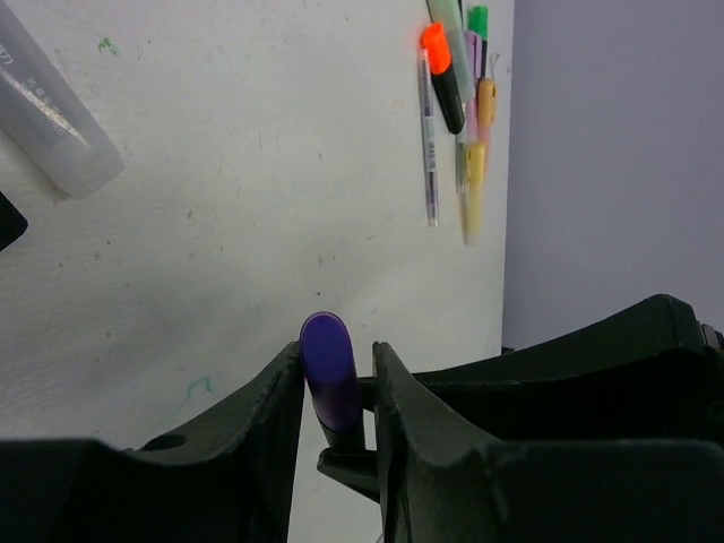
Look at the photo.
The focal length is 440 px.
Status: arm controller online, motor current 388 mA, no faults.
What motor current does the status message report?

The reported motor current is 388 mA.

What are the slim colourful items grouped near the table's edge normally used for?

Writing or highlighting

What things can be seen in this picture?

Black gripper, pens and markers, translucent tube-like object, white table

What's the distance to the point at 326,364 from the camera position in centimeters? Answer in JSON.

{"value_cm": 13}

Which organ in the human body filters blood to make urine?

The kidney

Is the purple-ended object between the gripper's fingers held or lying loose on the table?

It is held between the gripper's fingers.

